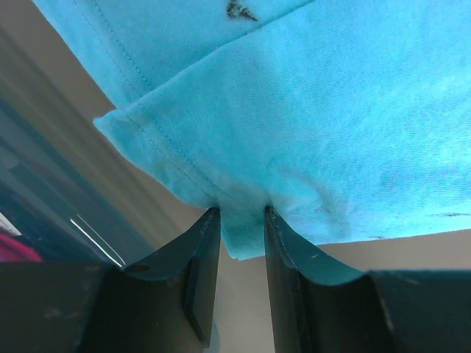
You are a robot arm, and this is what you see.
Estimate the distance between the camera and the point at x=186, y=301. (Unit: metres) A rough figure will do.
Answer:
0.06 metres
How far back from the lens is the shirt located at x=309, y=110? (Unit: metres) A rough figure will do.
Answer:
0.11 metres
Estimate the true distance between the shirt located at x=309, y=110 and the point at x=414, y=86. (Unit: metres) A rough figure will do.
Answer:
0.04 metres
how far is it the point at x=186, y=301 to the point at x=55, y=158
(Unit: metres) A rough figure will do.
Answer:
0.15 metres
i need the depth for the point at x=6, y=127
(Unit: metres) A rough figure will do.
Answer:
0.17 metres
